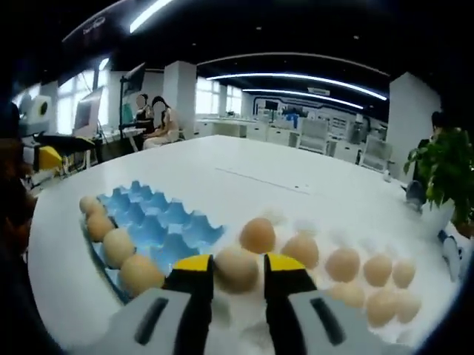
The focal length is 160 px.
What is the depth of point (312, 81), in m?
4.335
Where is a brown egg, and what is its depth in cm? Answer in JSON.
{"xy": [257, 236], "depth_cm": 15.5}
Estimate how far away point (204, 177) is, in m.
0.389
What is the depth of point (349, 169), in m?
0.607
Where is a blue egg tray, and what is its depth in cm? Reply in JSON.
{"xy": [168, 234], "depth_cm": 15.6}
